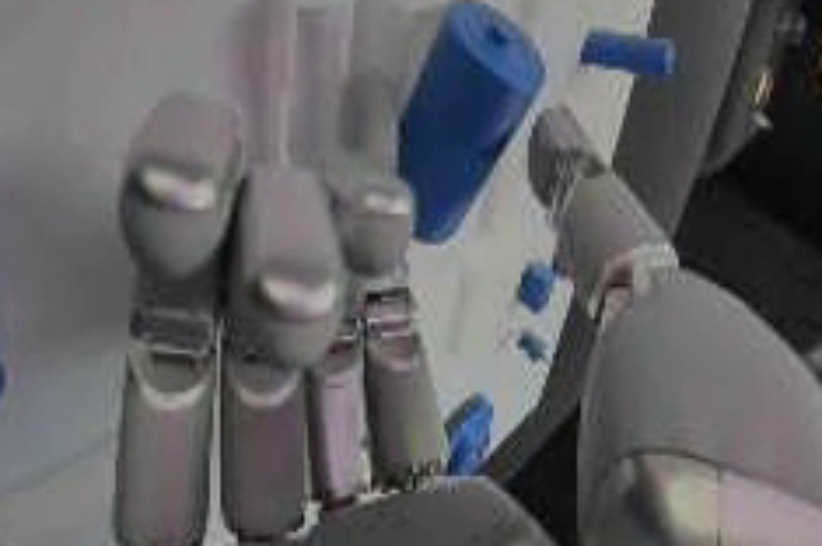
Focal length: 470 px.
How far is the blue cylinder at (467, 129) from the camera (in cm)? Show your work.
Physical size: about 3.1 cm
Edge pixels: (409, 100), (503, 147)
Size in the image = sqrt((503 - 409)^2 + (147 - 100)^2) = 105 px
Depth = focal length * physical size / size in the image = 470 * 3.1 / 105 = 13.9 cm
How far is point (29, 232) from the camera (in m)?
0.09
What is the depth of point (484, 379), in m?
0.32
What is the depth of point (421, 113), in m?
0.14
